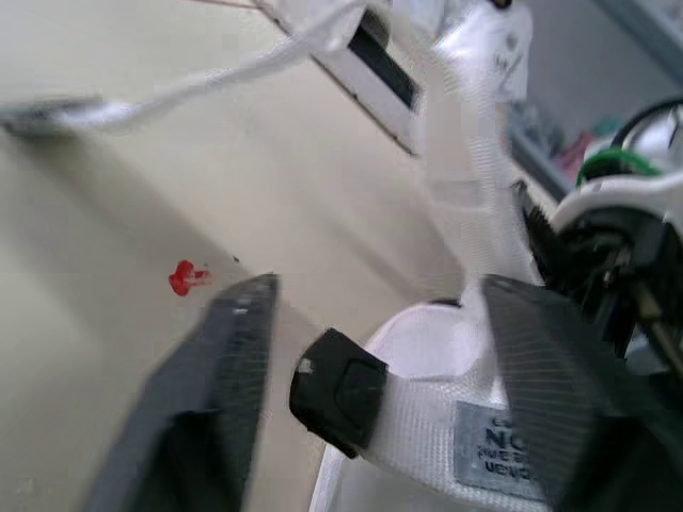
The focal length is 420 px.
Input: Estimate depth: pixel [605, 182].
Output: 0.173 m
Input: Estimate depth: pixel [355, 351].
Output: 0.098 m
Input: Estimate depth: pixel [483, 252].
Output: 0.107 m
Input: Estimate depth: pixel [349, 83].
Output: 0.305 m
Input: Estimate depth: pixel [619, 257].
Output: 0.163 m
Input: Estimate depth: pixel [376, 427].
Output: 0.093 m
